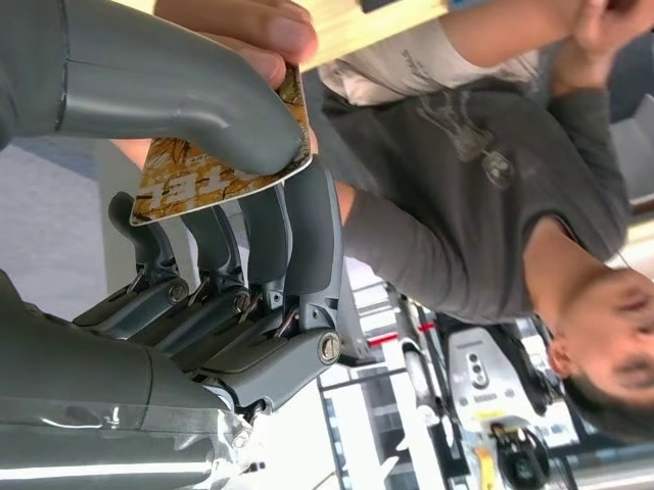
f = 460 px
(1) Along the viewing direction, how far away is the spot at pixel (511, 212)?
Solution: From the lens, the spot at pixel (511, 212) is about 71.5 centimeters away.
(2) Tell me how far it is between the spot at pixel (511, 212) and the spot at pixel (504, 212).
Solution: The segment joining the spot at pixel (511, 212) and the spot at pixel (504, 212) has a length of 1.0 centimeters.
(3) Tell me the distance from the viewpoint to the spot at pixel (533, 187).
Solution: The estimated depth of the spot at pixel (533, 187) from the camera is 71.8 centimeters.
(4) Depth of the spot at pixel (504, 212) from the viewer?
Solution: In this image, the depth of the spot at pixel (504, 212) is roughly 71.8 centimeters.
